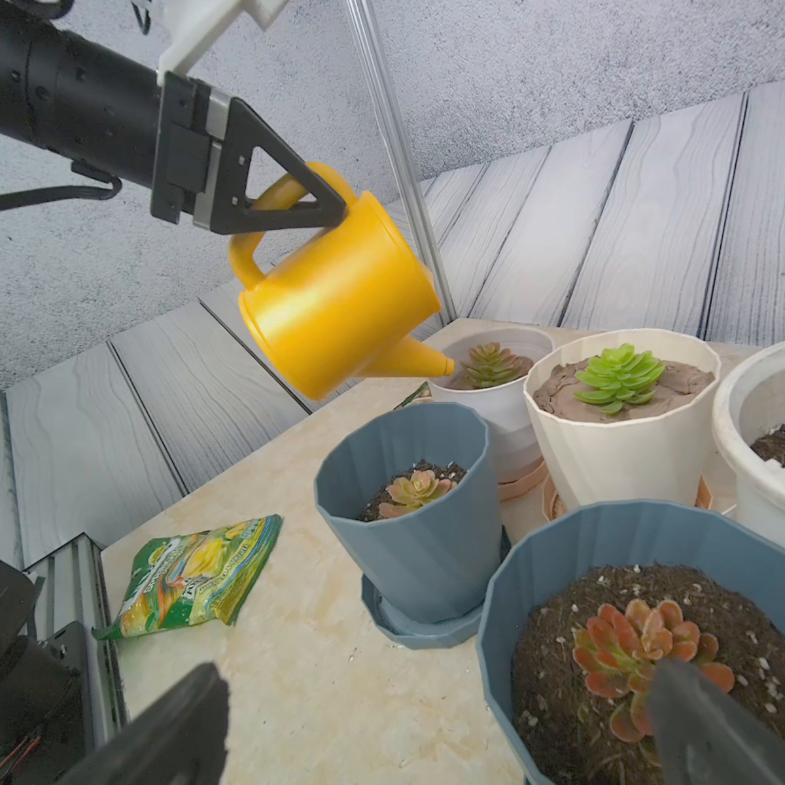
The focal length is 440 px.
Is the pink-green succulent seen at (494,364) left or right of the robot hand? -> right
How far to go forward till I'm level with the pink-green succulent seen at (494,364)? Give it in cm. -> about 33.1 cm
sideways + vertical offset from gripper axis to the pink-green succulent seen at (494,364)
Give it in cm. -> 4.5 cm to the right and 5.5 cm down
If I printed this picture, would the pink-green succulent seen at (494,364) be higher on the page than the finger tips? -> yes
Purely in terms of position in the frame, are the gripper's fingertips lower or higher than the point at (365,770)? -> higher
